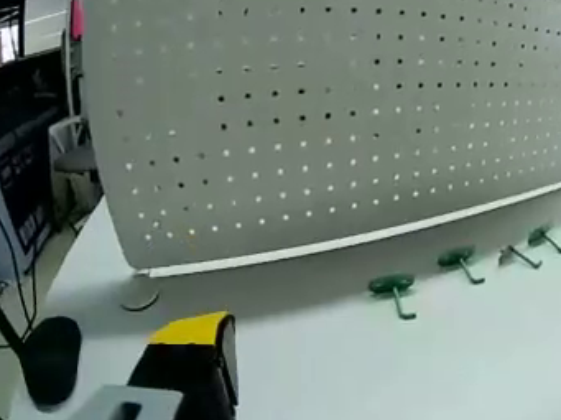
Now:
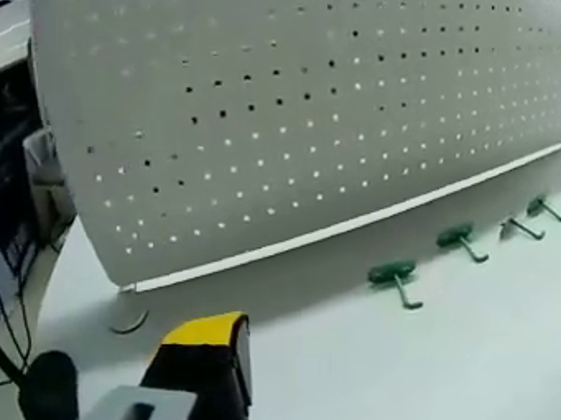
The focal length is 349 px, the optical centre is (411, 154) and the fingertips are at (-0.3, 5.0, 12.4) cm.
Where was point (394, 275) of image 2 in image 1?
[393, 288]
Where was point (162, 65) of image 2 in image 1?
[197, 73]
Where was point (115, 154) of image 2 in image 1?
[148, 147]
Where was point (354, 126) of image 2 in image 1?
[370, 147]
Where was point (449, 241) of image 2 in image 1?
[450, 262]
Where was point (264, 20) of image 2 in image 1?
[292, 42]
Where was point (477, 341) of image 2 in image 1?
[467, 355]
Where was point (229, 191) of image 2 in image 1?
[248, 195]
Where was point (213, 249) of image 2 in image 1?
[227, 246]
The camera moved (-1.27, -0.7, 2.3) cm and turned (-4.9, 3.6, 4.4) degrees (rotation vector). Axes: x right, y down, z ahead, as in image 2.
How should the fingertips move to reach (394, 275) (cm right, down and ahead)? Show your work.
In image 1: (393, 288)
Lens distortion: too large to triangulate
Depth ≈ 30.0 cm
Right of the camera ≈ -1.5 cm
Down from the camera ≈ 10.9 cm
Offset = (right, down, depth) − fingertips = (-1.5, 10.9, 30.0) − (-0.3, 5.0, 12.4) = (-1.2, 5.9, 17.6) cm
Would the fingertips close on that exact spot? no
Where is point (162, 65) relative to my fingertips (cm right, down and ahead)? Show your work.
In image 1: (197, 73)
Lens distortion: too large to triangulate
Depth ≈ 21.8 cm
Right of the camera ≈ -19.7 cm
Down from the camera ≈ -7.1 cm
Offset = (right, down, depth) − fingertips = (-19.7, -7.1, 21.8) − (-0.3, 5.0, 12.4) = (-19.4, -12.1, 9.4) cm
Would the fingertips close on that exact spot? no
